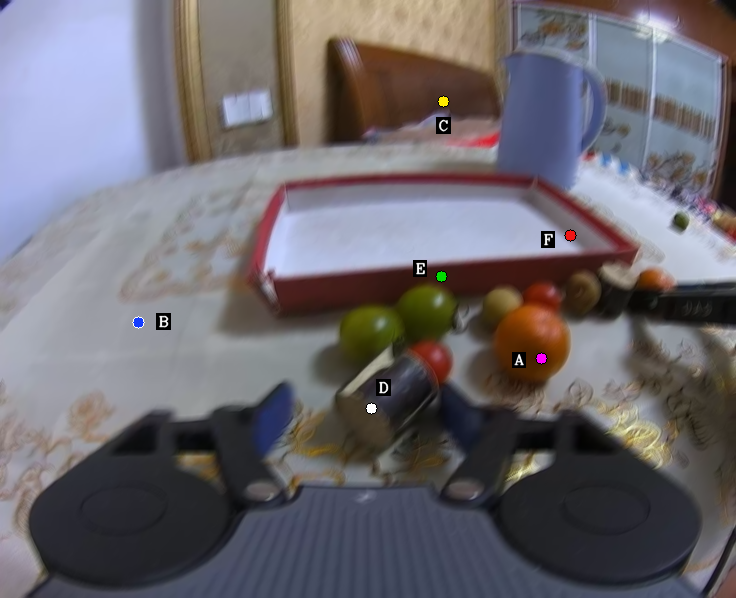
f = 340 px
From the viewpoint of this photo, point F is 32.4 centimetres away.
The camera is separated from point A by 15.6 centimetres.
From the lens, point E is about 21.6 centimetres away.
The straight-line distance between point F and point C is 170.5 centimetres.
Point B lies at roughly 21.7 centimetres from the camera.
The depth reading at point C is 163.9 centimetres.
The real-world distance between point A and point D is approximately 9.1 centimetres.
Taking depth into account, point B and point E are 22.1 centimetres apart.
